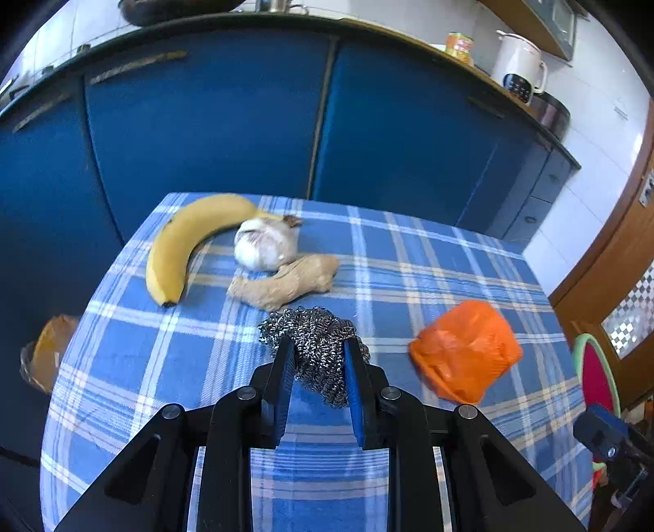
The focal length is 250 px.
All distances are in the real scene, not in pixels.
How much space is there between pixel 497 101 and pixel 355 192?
0.425m

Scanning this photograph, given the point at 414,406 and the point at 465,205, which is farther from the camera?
the point at 465,205

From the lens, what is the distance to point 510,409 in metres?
0.152

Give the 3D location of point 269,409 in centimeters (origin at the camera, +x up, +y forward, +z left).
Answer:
(-4.0, 7.1, 1.7)

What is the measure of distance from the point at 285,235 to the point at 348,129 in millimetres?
279

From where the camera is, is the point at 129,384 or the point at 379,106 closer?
the point at 129,384

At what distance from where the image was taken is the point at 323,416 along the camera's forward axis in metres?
0.143

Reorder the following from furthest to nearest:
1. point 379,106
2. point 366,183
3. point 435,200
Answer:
1. point 435,200
2. point 366,183
3. point 379,106

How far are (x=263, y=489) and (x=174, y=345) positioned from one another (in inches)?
4.54

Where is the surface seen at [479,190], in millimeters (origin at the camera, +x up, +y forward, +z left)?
(253, 583, -448)

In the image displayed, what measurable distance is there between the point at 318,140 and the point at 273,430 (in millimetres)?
416

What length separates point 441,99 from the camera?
13.76 inches

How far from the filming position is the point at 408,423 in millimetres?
63

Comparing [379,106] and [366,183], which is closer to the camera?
[379,106]

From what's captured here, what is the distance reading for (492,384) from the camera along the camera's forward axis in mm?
168

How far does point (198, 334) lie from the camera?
16.6 cm

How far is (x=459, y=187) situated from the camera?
0.551m

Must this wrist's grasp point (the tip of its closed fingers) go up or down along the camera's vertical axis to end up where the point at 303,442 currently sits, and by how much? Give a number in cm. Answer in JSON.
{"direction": "down", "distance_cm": 6.3}

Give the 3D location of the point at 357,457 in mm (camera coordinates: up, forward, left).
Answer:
(-109, 127, -22)

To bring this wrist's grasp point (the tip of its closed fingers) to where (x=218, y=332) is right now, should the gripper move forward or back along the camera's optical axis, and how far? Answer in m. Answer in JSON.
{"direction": "forward", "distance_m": 0.040}

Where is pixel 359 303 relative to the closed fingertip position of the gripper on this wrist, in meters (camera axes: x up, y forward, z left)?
(0.016, 0.077, -0.032)

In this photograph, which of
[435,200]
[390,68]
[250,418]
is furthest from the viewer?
[435,200]

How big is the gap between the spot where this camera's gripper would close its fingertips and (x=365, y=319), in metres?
0.075

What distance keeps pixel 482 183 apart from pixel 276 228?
639mm

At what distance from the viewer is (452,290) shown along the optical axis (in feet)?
0.762

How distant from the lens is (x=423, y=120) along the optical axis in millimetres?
382

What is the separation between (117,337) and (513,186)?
983 millimetres
